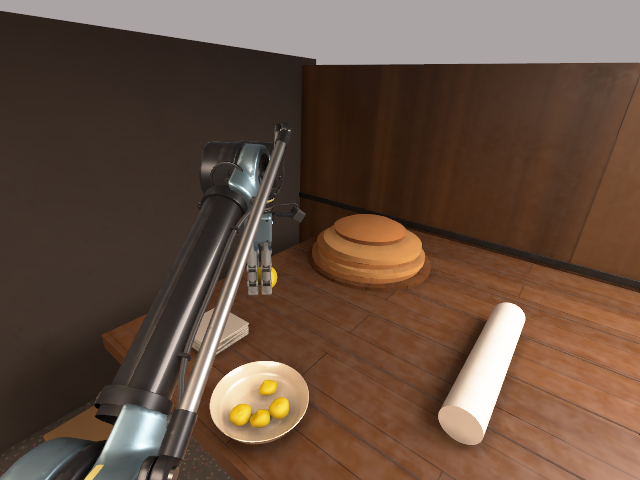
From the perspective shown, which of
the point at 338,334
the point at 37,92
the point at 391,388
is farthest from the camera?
the point at 37,92

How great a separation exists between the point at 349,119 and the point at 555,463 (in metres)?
2.032

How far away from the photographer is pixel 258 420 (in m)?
0.854

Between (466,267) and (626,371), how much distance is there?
0.749m

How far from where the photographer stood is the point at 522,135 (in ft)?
5.641

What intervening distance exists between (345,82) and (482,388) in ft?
6.461

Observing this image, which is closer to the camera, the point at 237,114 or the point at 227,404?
the point at 227,404

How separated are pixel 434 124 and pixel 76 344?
2243 millimetres

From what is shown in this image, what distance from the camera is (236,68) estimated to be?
1.987 metres

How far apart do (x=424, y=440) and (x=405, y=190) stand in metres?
1.591

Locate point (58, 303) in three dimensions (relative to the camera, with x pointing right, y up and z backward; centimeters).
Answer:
(-122.1, -29.6, -158.6)

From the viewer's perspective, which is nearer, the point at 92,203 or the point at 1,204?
the point at 1,204

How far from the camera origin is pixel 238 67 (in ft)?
6.549

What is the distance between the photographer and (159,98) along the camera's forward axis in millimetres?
1691

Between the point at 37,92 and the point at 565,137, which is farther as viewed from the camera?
the point at 565,137

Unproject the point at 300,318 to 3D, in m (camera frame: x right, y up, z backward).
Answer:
(-0.076, -0.304, -1.316)

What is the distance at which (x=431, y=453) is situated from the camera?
33.13 inches

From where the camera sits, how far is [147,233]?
6.023ft

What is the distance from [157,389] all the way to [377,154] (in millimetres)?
2119

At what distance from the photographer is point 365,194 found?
2.391 metres

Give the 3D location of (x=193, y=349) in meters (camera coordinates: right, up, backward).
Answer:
(-0.424, -0.367, -1.138)

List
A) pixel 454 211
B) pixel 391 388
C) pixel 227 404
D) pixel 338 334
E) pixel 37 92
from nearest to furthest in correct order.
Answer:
1. pixel 227 404
2. pixel 391 388
3. pixel 338 334
4. pixel 37 92
5. pixel 454 211

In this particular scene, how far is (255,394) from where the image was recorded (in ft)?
3.192
